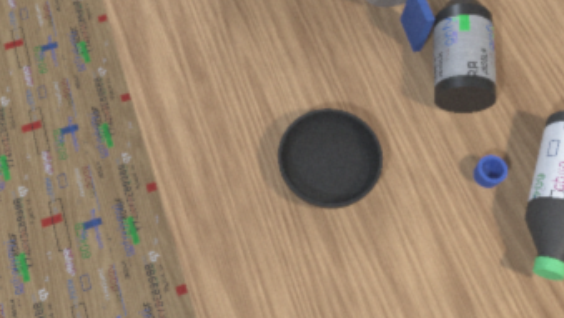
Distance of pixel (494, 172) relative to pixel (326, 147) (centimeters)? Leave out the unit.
19.4
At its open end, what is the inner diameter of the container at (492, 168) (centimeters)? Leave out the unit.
2.4
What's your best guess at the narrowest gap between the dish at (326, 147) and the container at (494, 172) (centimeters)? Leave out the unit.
10.7
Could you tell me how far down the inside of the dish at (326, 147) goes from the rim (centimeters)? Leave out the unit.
2.3
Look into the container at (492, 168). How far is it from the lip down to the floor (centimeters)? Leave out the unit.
1.7
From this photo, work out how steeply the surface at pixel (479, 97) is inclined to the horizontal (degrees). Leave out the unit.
89
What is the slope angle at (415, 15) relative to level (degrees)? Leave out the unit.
89
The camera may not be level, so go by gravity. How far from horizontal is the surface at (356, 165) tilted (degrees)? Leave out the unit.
0
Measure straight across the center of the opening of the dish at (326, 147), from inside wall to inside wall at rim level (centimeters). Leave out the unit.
11.0
